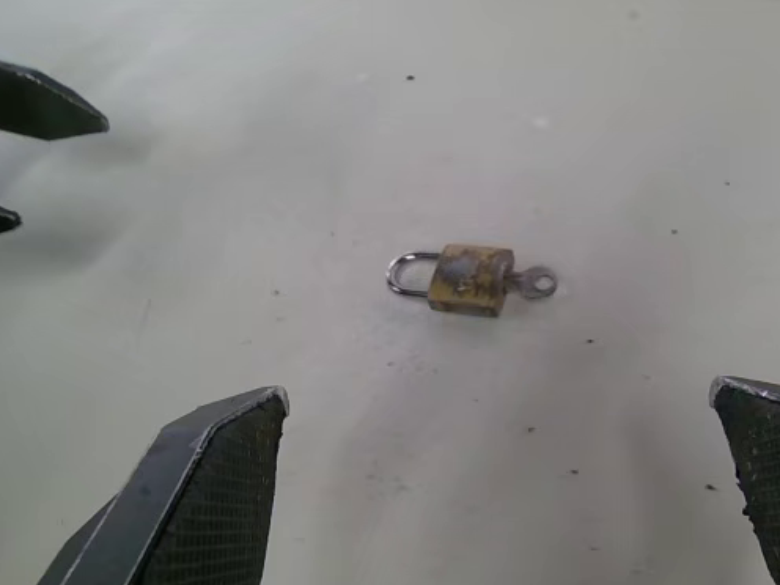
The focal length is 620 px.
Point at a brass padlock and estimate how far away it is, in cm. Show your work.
Location: (472, 280)
Edges: (387, 270), (554, 289)
Span in pixels = sqrt((554 - 387)**2 + (289 - 270)**2) = 168 px
Real span ~ 5.4 cm
Distance = focal length * real span / span in pixels = 620 * 5.4 / 168 = 19.9 cm
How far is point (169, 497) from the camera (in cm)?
6.4
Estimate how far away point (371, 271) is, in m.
0.206
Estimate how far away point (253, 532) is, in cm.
8.4
